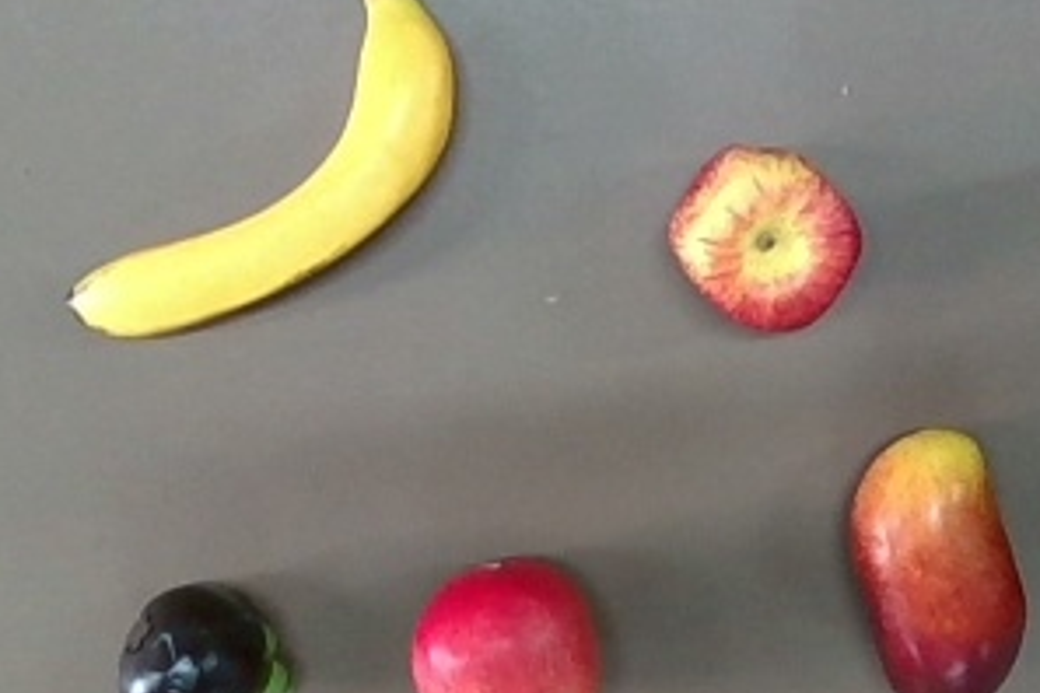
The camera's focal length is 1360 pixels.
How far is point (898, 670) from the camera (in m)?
0.564
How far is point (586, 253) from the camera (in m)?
0.560
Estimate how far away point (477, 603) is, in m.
0.544
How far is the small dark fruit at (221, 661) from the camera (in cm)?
54.9
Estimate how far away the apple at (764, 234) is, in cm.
50.5
